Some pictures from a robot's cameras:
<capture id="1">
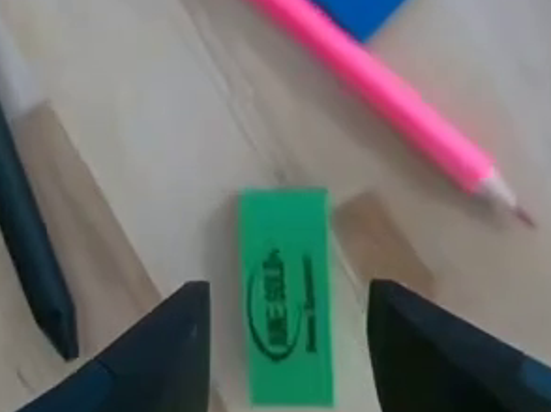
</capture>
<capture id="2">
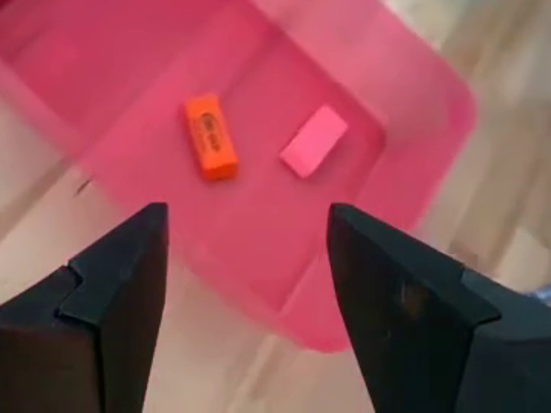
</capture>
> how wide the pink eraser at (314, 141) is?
Approximately 1.0 inches.
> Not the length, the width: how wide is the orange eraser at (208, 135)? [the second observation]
0.9 inches
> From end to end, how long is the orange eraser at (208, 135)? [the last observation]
It comes to about 2.0 inches.
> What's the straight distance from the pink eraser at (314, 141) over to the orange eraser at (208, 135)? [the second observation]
roughly 2.9 inches
